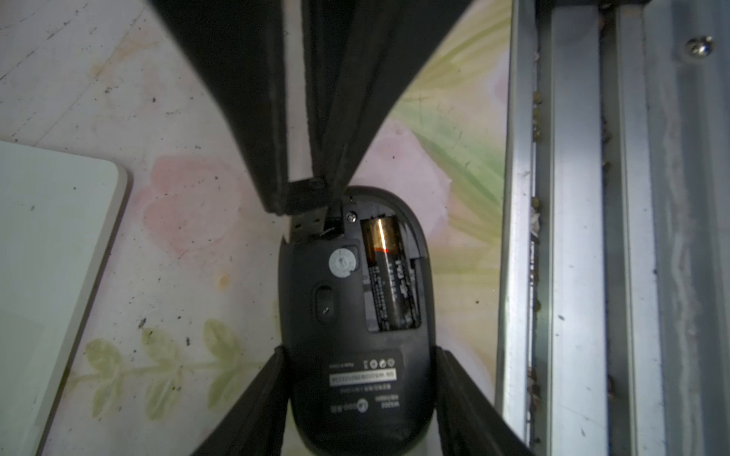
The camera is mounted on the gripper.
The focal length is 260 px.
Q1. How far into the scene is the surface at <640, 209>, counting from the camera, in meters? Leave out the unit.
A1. 0.114

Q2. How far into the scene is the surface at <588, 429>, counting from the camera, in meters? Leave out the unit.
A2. 0.103

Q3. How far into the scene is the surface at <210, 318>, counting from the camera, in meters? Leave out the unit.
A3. 0.131

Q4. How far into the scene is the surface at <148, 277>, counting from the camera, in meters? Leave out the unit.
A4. 0.139

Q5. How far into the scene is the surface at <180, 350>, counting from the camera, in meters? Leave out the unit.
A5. 0.130

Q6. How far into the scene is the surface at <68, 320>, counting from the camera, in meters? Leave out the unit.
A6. 0.130

